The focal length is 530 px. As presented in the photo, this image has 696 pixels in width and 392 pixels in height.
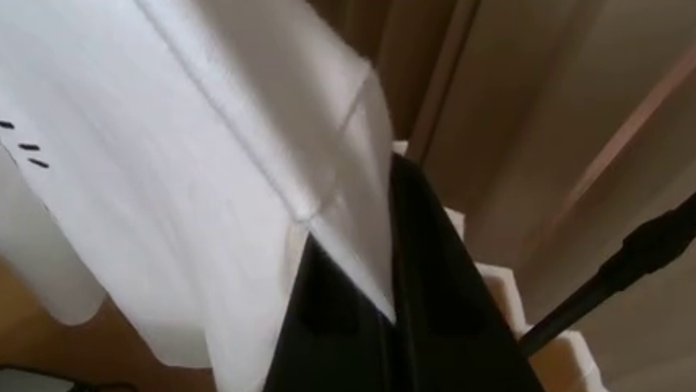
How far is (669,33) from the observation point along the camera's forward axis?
68.0 centimetres

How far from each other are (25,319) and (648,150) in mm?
1192

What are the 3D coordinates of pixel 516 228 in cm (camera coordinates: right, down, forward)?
(38.6, 7.5, 120.6)

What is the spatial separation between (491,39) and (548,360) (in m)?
0.680

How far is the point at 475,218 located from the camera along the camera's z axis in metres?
1.282

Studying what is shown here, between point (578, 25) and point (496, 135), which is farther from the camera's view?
point (496, 135)

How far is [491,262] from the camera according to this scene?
134.2cm

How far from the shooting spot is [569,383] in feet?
3.608

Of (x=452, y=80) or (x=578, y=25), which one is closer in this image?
(x=578, y=25)

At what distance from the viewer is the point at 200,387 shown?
1030 millimetres

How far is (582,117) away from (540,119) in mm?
86

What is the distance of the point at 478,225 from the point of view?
129.4 cm

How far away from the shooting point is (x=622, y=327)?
112.7cm

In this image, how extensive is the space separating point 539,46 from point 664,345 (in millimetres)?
682

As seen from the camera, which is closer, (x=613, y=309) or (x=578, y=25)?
(x=578, y=25)

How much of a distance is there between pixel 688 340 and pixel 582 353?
20.2 centimetres

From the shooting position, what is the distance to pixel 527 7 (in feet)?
2.669

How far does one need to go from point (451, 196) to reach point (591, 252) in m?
0.354

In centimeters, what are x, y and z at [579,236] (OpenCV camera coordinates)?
(46.8, 8.3, 106.4)

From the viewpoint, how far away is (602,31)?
0.748 meters

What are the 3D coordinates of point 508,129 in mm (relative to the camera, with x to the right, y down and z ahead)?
(311, -129, 1021)
